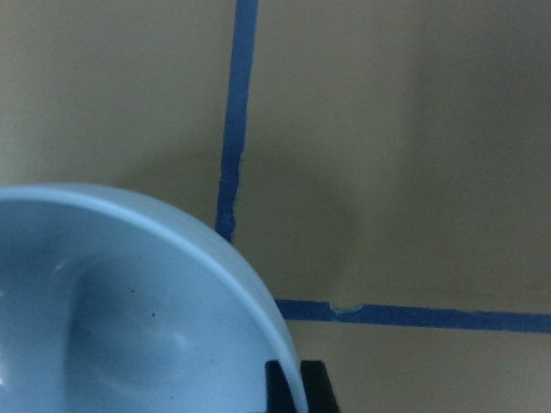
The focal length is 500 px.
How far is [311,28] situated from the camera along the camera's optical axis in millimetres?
218

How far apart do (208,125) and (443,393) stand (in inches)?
6.70

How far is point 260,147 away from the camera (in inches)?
8.68

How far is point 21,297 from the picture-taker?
0.171 meters

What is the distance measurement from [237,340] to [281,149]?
0.086 metres

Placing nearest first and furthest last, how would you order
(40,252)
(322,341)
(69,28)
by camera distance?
(40,252), (69,28), (322,341)

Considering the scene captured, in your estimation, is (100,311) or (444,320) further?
(444,320)

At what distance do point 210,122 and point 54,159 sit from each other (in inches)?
2.69

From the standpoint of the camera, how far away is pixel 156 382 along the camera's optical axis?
189mm

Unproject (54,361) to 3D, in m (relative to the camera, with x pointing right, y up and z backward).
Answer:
(-0.082, -0.058, -0.182)

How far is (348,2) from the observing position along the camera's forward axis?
219 millimetres

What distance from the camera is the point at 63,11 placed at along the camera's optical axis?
0.204 meters

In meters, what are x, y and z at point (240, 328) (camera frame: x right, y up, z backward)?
(-0.013, -0.044, -0.180)

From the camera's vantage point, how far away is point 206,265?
0.535ft

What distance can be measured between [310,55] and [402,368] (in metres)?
0.152

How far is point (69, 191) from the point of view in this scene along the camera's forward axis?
152mm

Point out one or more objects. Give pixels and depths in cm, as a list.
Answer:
- blue bowl (70, 330): 18.5 cm

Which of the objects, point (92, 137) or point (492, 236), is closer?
point (92, 137)
